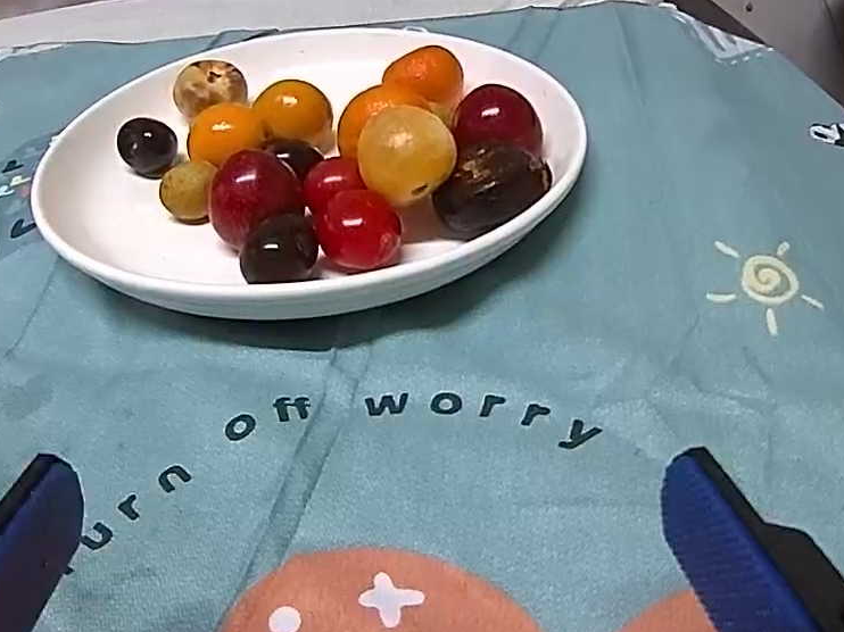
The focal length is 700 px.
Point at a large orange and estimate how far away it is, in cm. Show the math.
Location: (344, 134)
Edges: (336, 138), (410, 90)
Apparent size = √((410 - 336)² + (138 - 90)²) = 88 px
Physical size ≈ 3.8 cm
Depth = focal length × physical size / apparent size = 700 × 3.8 / 88 = 30.2 cm
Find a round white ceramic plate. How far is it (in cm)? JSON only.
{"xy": [104, 217], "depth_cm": 30.9}
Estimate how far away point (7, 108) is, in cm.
45.2
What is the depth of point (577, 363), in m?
0.218
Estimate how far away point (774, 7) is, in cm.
104.7
